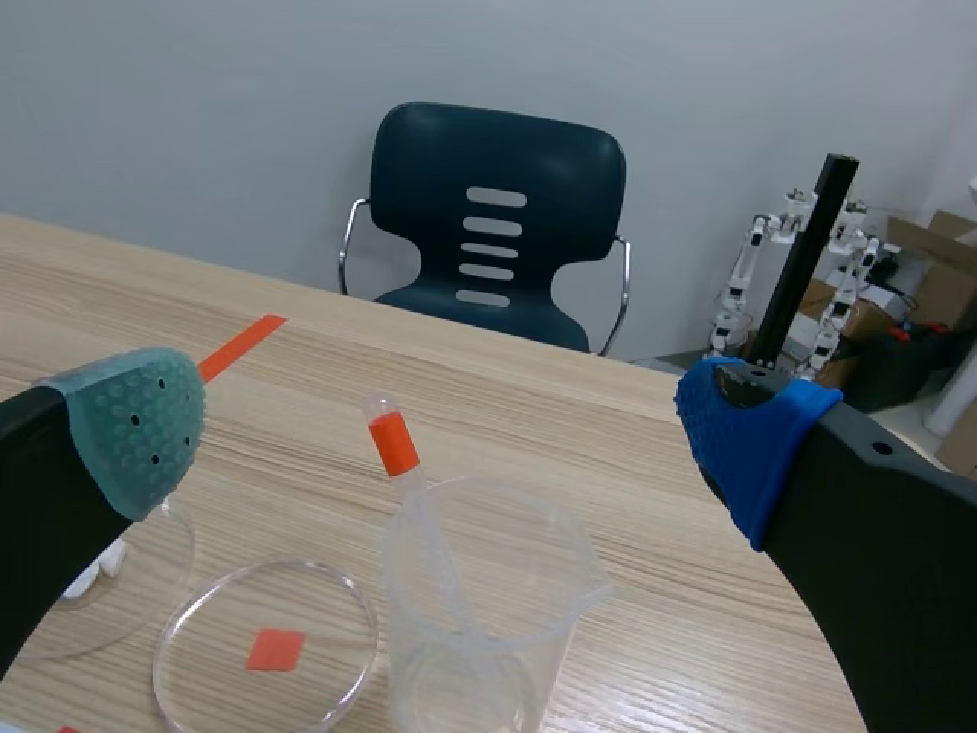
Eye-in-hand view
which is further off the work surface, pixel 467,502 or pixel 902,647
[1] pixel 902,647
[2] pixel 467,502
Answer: 1
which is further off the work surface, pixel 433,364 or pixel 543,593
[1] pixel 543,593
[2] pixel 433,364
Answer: 1
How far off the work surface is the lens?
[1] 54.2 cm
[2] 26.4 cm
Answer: 2
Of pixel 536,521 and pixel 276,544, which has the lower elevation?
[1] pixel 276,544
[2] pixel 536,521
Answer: 1
